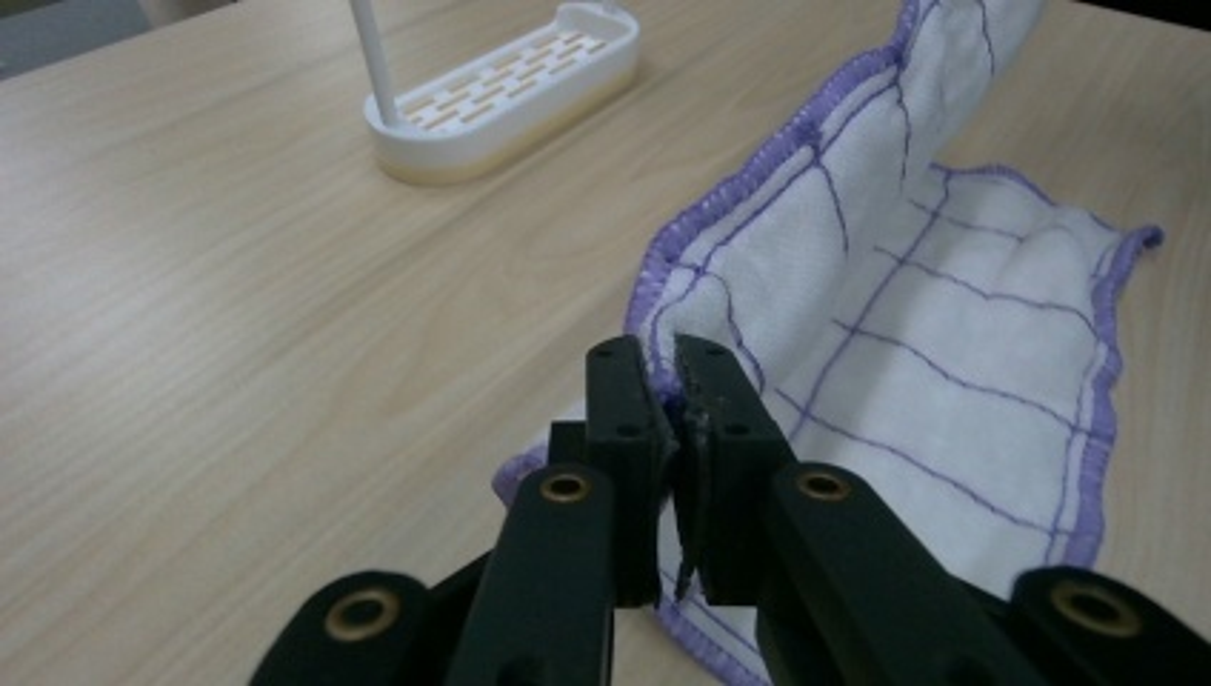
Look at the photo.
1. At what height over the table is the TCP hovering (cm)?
8.1 cm
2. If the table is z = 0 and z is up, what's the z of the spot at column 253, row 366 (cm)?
0.0 cm
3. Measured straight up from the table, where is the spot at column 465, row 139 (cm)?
2.1 cm
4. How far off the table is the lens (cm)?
17.2 cm
